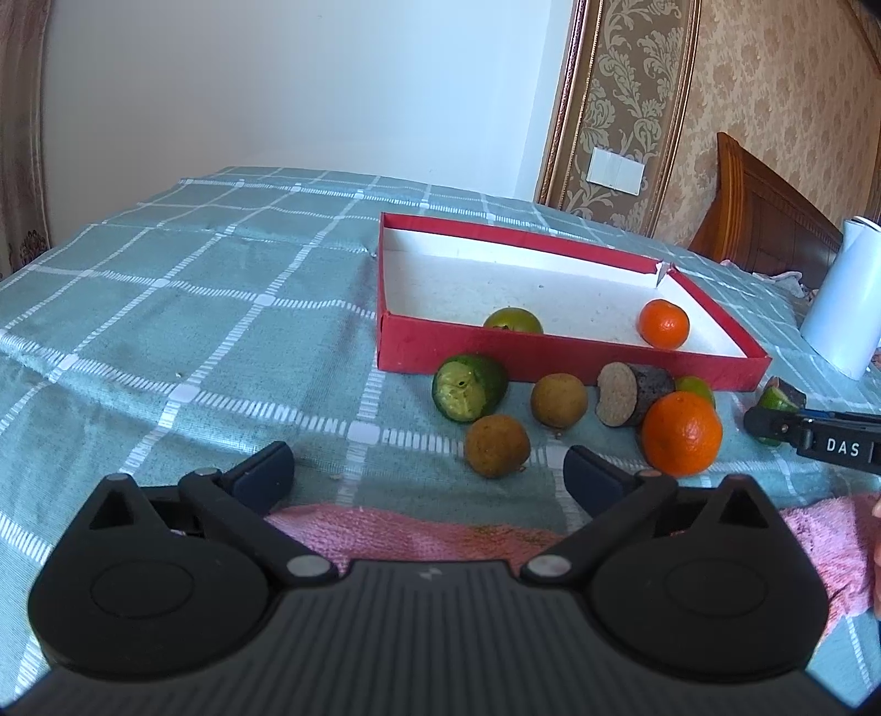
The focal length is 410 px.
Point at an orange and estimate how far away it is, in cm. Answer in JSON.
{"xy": [680, 436], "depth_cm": 16.0}
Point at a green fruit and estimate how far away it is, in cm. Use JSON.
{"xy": [469, 386], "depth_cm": 18.4}
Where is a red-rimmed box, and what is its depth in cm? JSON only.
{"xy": [445, 274], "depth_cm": 33.3}
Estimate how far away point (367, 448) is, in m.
0.169
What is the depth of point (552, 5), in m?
0.685
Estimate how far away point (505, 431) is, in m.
0.161
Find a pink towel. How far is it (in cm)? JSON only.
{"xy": [362, 533], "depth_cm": 11.8}
